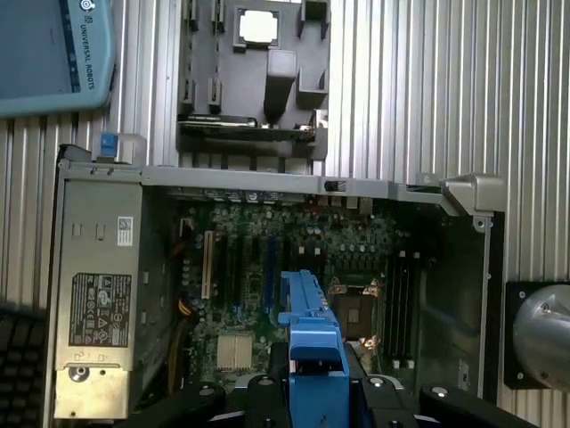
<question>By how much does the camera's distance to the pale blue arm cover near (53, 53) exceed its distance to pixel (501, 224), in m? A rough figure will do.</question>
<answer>The additional distance from the camera to the pale blue arm cover near (53, 53), beyond pixel (501, 224), is 0.10 m.</answer>
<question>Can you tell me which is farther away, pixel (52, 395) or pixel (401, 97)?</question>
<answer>Ranking pixel (52, 395) and pixel (401, 97) by depth, the farther comes out as pixel (401, 97).</answer>
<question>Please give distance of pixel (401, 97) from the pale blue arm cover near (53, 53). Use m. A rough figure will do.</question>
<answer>The estimated distance from the pale blue arm cover near (53, 53) to pixel (401, 97) is 0.46 m.</answer>
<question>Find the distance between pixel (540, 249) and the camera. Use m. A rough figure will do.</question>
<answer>Seen from the camera, pixel (540, 249) lies at a depth of 0.52 m.</answer>
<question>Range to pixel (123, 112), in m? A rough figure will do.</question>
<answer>The distance from the camera to pixel (123, 112) is 0.47 m.</answer>
